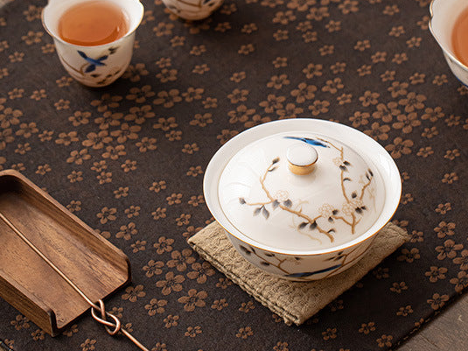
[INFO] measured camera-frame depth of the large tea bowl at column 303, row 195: 71.1 centimeters
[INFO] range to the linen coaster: 75.5 centimeters
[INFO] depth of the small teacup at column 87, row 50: 81.6 centimeters
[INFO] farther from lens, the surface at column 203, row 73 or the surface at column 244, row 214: The surface at column 203, row 73
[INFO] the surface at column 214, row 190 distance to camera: 73.1 centimeters
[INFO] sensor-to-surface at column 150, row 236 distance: 78.7 centimeters
